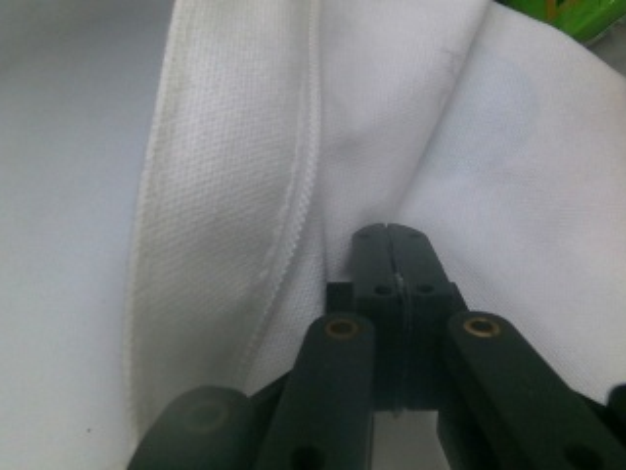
How far is it from pixel x=63, y=273 over to pixel x=90, y=281, in cm? Format: JSON
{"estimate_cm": 1.1}

Compute the depth difference, pixel x=615, y=30 minus pixel x=409, y=208. I need it in cm. Format: JSON
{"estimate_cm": 2.7}

Between pixel x=615, y=30 and pixel x=8, y=300, what's the distance, in cm? Format: JSON
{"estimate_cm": 23.9}

camera to pixel x=90, y=281 distance pls
I need it in cm. Format: JSON
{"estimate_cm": 15.0}

Let me know whether pixel x=55, y=296 is farther from the camera than 20 cm. Format: JSON
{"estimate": false}

